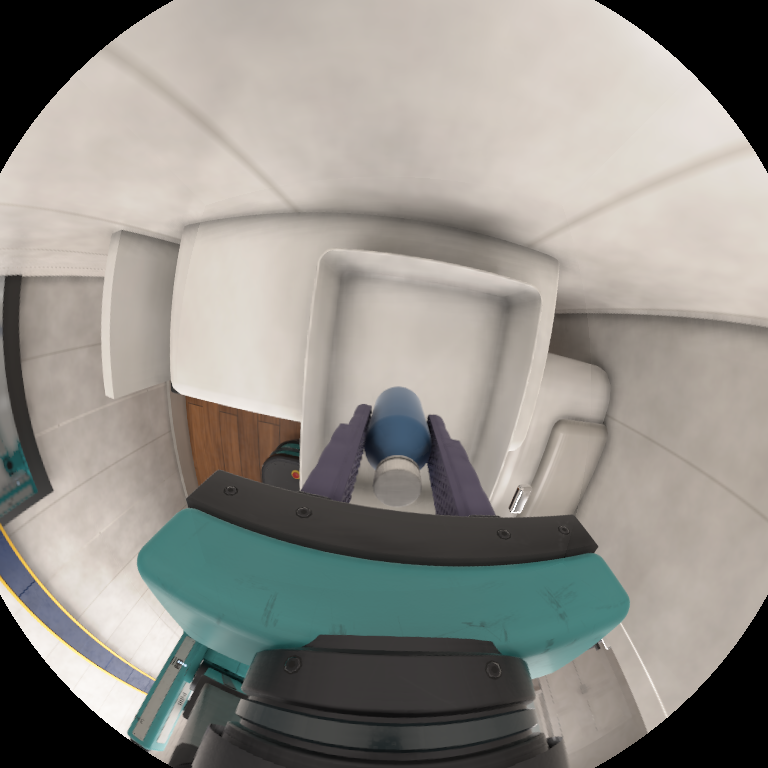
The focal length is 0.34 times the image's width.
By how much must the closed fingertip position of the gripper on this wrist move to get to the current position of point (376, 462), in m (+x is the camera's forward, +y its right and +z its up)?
(-0.059, -0.015, -0.014)

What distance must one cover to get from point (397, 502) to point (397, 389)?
11.9 cm

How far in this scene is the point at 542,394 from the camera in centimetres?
44.1

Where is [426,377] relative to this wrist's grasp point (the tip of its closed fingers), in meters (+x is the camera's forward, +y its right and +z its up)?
(0.112, 0.041, 0.039)

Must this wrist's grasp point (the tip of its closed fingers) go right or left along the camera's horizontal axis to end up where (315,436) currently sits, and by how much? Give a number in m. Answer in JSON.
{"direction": "left", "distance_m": 0.093}

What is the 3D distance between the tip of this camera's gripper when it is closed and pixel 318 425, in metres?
0.140

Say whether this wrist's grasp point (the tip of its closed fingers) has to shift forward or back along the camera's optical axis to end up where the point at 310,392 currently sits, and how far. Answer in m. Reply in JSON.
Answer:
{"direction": "forward", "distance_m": 0.060}

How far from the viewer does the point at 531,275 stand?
0.929 feet

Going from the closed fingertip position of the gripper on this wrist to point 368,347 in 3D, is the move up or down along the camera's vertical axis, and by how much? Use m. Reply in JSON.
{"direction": "up", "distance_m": 0.075}

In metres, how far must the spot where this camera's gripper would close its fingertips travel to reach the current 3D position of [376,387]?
0.123

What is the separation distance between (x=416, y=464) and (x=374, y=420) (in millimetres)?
50

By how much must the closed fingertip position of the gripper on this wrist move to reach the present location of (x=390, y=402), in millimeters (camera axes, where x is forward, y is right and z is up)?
(-14, -6, 18)

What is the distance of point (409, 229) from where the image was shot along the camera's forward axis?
281 millimetres

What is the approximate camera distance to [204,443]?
1427 millimetres

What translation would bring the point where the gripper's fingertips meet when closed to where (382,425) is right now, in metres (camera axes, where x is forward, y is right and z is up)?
(-0.048, -0.012, 0.006)

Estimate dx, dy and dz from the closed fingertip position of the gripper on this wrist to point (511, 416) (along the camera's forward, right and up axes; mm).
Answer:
(50, 124, -3)

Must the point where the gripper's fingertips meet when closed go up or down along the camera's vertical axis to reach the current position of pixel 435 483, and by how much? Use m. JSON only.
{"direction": "down", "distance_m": 0.023}

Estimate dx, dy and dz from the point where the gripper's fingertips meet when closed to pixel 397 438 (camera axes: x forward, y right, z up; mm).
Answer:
(-59, -3, 1)

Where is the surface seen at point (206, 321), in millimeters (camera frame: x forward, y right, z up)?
(319, -260, 92)

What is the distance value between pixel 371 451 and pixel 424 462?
1.31 inches
